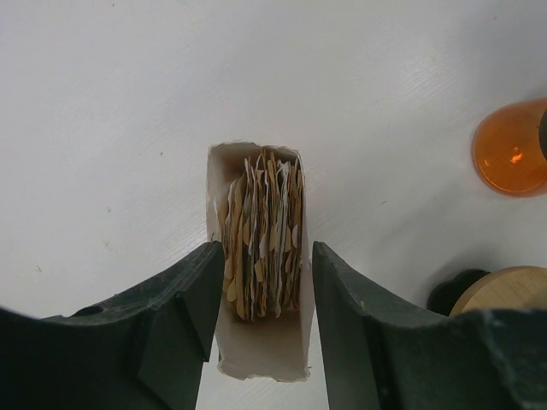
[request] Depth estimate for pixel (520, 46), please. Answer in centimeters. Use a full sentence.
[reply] Looking through the camera, pixel (520, 46) is about 32.3 cm away.
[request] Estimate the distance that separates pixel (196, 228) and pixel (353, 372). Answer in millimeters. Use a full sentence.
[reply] From pixel (196, 228) to pixel (353, 372) it is 281 mm.
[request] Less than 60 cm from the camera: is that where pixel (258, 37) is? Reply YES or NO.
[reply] YES
